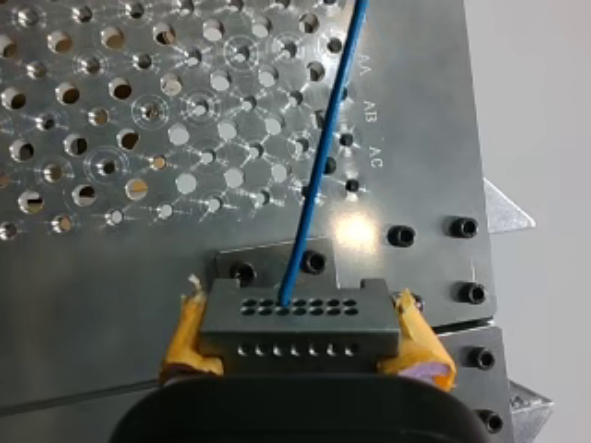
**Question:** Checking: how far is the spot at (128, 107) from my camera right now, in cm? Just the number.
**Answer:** 22.3

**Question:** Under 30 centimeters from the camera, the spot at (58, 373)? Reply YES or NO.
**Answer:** YES

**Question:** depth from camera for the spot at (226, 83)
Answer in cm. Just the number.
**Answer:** 23.3

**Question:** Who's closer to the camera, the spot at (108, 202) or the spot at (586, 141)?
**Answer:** spot at (108, 202)

